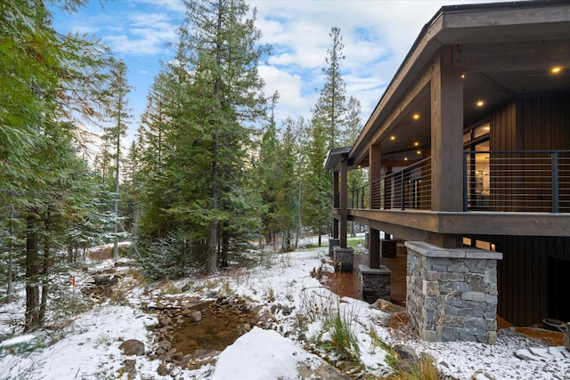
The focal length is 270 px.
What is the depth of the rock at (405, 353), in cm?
364.3
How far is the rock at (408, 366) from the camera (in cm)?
338.1
